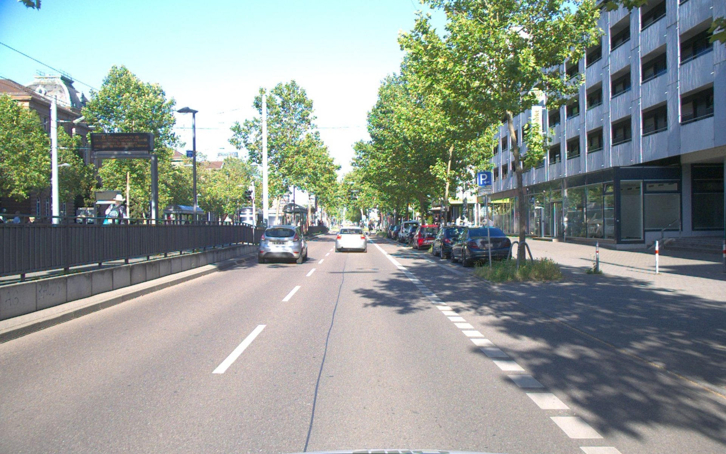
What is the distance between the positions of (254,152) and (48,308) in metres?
37.6

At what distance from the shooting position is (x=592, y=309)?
10847 mm

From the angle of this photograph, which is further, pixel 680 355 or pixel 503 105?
pixel 503 105

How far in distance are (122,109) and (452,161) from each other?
24.1m

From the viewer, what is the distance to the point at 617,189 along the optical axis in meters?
40.1

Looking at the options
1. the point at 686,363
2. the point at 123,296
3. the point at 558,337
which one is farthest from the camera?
the point at 123,296

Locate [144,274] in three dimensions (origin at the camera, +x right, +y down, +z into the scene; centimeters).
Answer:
(-521, 112, 1416)

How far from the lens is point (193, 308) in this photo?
1048cm

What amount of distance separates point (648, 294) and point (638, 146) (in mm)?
23896

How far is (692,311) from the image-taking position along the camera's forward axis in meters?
10.2

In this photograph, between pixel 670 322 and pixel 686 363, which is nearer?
pixel 686 363

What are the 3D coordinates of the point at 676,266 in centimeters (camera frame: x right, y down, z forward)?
(1047, 141, 2077)

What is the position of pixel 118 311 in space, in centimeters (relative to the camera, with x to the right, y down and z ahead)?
(-409, 137, 999)

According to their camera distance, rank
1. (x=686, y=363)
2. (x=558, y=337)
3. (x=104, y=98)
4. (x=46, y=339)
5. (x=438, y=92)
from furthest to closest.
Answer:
1. (x=104, y=98)
2. (x=438, y=92)
3. (x=558, y=337)
4. (x=46, y=339)
5. (x=686, y=363)

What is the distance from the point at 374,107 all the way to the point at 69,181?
111ft

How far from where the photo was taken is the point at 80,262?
1117 cm

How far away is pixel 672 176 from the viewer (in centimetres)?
3221

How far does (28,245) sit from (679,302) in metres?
11.3

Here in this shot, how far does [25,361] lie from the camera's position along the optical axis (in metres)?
6.38

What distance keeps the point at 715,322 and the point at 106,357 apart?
334 inches

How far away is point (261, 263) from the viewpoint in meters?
22.8

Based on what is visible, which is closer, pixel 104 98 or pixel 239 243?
pixel 239 243

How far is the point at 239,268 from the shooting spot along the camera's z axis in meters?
20.0
